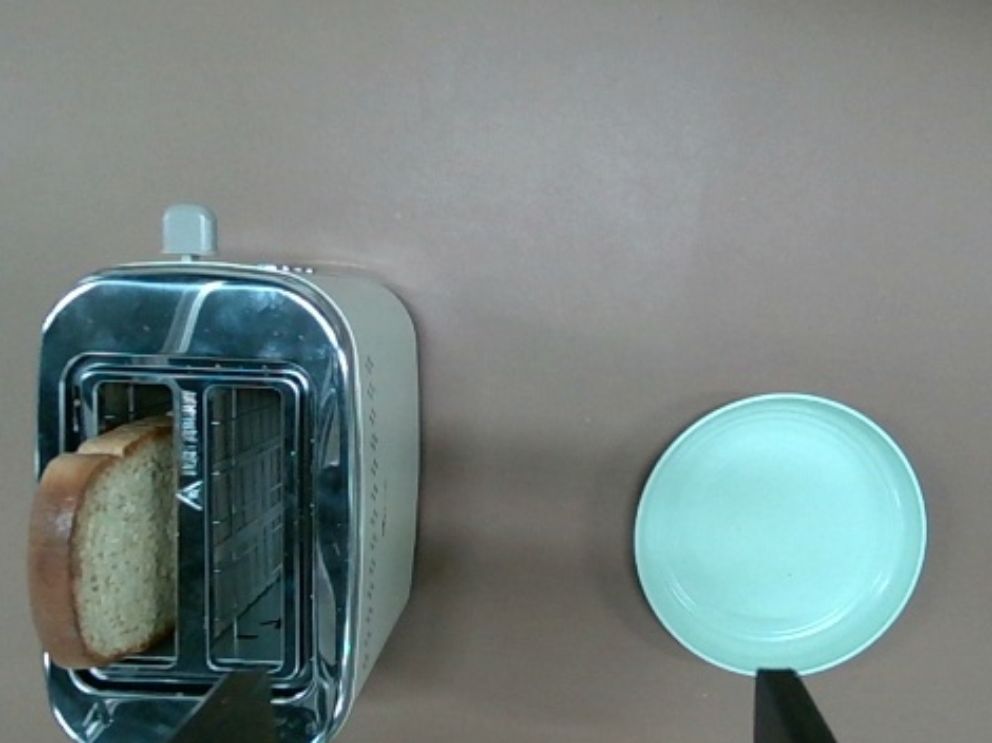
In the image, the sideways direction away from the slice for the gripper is right.
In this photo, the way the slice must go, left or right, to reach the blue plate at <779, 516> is right.
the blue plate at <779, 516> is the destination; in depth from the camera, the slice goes farther
